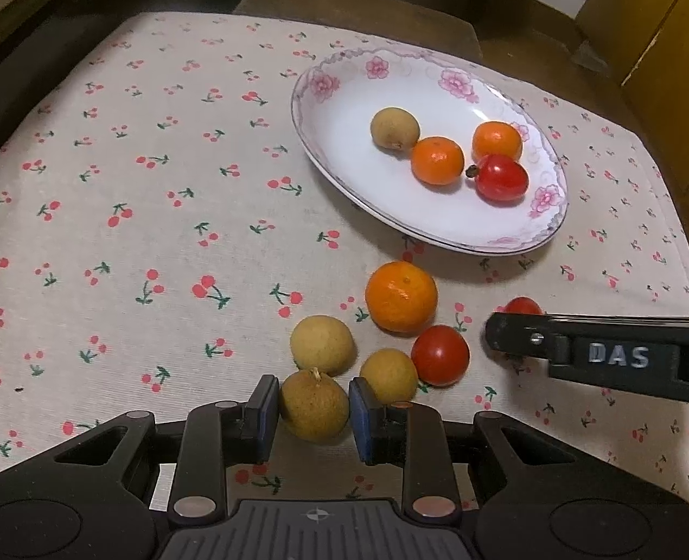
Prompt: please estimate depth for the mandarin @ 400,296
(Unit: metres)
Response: I'd say 0.180 metres.

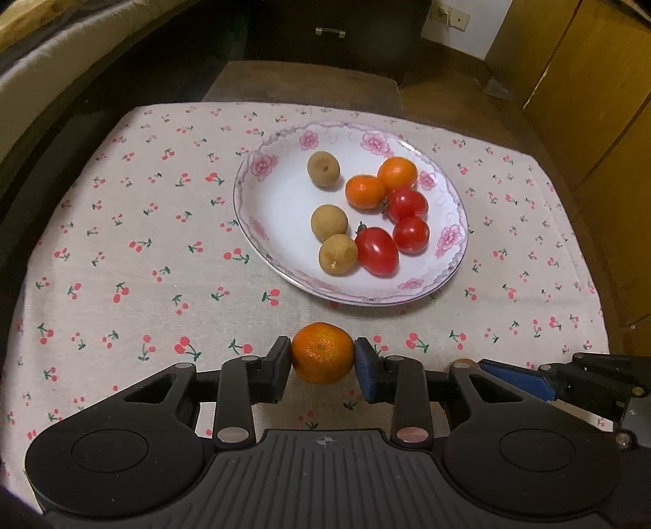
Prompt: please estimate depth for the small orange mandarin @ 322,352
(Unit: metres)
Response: I'd say 0.140 metres.

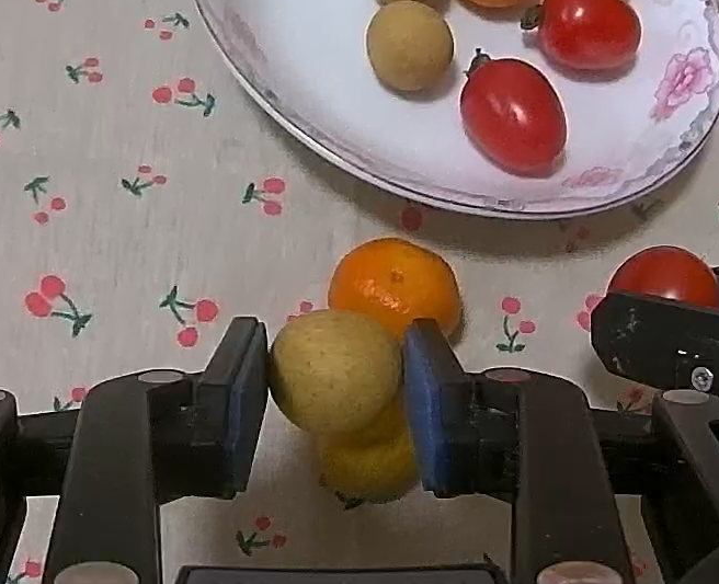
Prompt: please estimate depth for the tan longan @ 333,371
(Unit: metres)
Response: I'd say 0.149 metres.

